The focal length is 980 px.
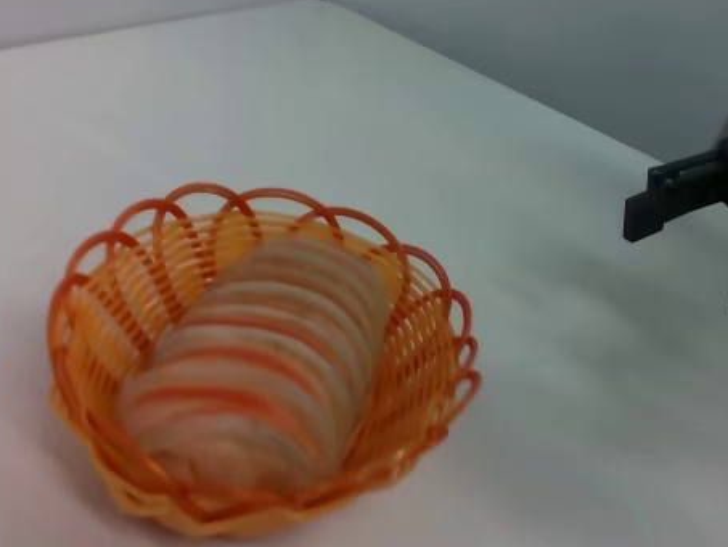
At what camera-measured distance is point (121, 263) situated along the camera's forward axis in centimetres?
32.8

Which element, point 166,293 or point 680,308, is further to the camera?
point 680,308

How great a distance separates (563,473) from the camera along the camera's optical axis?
38.1cm

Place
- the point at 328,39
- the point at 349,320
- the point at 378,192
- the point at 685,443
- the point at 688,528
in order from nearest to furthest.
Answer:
the point at 349,320
the point at 688,528
the point at 685,443
the point at 378,192
the point at 328,39

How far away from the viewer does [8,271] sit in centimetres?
37.9

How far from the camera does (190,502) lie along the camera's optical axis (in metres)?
0.26

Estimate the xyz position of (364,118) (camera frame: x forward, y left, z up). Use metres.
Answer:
(0.632, 0.000, 0.101)

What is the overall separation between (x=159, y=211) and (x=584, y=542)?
0.627 ft

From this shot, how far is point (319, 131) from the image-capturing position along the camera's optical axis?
0.59m

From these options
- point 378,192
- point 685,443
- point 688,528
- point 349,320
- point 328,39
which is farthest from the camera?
point 328,39

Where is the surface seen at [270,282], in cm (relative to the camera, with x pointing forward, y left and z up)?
(32.7, 3.1, -0.3)

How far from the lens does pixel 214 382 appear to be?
281 millimetres

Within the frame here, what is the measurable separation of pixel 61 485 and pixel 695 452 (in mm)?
265

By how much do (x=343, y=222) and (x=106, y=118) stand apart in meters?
0.14

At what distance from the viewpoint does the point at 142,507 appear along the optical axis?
0.26m

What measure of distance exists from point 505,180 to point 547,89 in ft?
0.70

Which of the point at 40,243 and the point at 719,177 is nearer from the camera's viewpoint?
the point at 40,243

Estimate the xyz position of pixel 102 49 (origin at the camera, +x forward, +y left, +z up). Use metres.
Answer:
(0.587, 0.154, 0.133)

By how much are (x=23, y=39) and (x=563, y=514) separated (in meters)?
0.39

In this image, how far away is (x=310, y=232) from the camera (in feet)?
1.29

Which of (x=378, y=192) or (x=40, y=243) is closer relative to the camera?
(x=40, y=243)

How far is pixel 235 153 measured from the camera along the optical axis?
20.73 inches

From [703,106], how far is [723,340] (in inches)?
11.71
